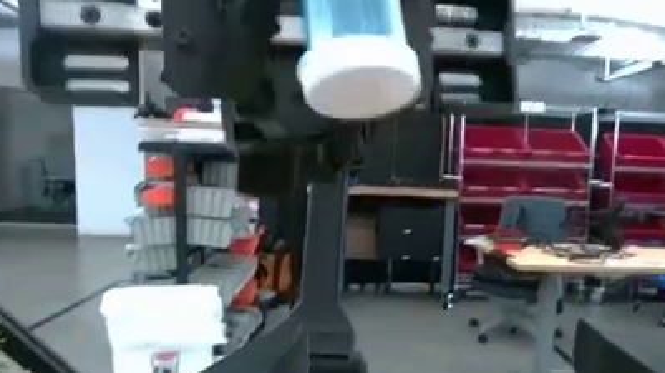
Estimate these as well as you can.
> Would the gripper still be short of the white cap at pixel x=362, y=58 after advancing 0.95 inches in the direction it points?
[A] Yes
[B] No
A
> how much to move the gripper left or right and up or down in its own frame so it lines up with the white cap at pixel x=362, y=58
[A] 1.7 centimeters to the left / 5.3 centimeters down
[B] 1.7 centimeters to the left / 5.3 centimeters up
B
